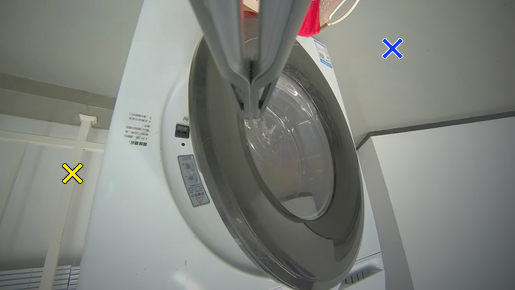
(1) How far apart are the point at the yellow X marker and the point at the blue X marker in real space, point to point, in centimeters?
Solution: 152.2 cm.
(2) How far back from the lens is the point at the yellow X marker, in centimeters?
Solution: 88.2 cm.
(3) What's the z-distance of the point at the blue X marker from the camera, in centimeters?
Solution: 82.5 cm.
